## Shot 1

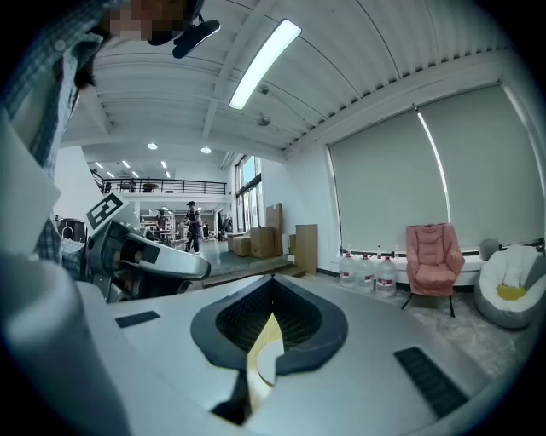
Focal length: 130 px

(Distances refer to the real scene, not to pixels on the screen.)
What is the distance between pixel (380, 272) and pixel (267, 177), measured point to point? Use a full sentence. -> The 3D distance between pixel (380, 272) and pixel (267, 177) comes to 3.40 meters.
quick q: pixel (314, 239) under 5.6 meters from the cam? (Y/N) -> Y
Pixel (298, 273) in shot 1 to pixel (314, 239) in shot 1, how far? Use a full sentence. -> Pixel (298, 273) in shot 1 and pixel (314, 239) in shot 1 are 0.70 meters apart.
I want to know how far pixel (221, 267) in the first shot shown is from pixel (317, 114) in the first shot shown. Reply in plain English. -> Straight-line distance, pixel (221, 267) in the first shot shown to pixel (317, 114) in the first shot shown: 3.20 meters.
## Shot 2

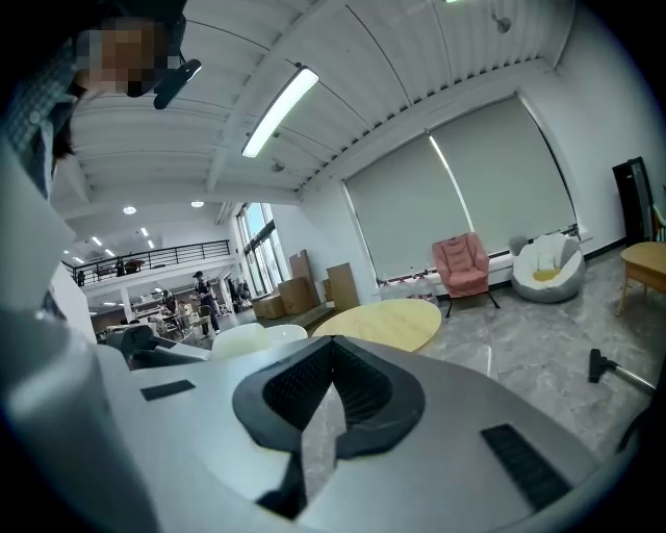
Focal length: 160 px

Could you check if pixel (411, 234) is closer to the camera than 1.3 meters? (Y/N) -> N
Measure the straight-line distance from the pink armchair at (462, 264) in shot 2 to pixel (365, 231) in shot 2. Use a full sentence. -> The 3D distance between the pink armchair at (462, 264) in shot 2 and pixel (365, 231) in shot 2 comes to 1.52 meters.
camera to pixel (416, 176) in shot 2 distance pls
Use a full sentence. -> From the lens, pixel (416, 176) in shot 2 is about 1.86 meters away.
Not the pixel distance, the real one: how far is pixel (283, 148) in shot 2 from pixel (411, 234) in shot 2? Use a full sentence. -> The Euclidean distance from pixel (283, 148) in shot 2 to pixel (411, 234) in shot 2 measures 2.20 meters.
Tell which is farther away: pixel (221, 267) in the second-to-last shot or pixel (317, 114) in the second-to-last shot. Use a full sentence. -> Depth comparison of pixel (221, 267) in the second-to-last shot and pixel (317, 114) in the second-to-last shot: the farther is pixel (221, 267) in the second-to-last shot.
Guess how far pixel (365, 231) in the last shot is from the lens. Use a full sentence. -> The estimated depth of pixel (365, 231) in the last shot from the camera is 2.58 meters.
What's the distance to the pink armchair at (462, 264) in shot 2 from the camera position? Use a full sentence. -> The camera sees the pink armchair at (462, 264) in shot 2 at a depth of 1.51 meters.
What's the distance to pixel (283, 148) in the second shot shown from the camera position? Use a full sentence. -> Pixel (283, 148) in the second shot shown lies at roughly 1.90 meters from the camera.
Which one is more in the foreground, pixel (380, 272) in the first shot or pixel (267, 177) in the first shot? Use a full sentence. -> Looking at pixel (380, 272) in the first shot and pixel (267, 177) in the first shot, what sits nearer the lens is pixel (380, 272) in the first shot.
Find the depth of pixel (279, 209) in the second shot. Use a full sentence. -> Looking through the camera, pixel (279, 209) in the second shot is about 3.73 meters away.
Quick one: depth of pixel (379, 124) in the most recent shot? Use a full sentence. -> The camera sees pixel (379, 124) in the most recent shot at a depth of 1.83 meters.
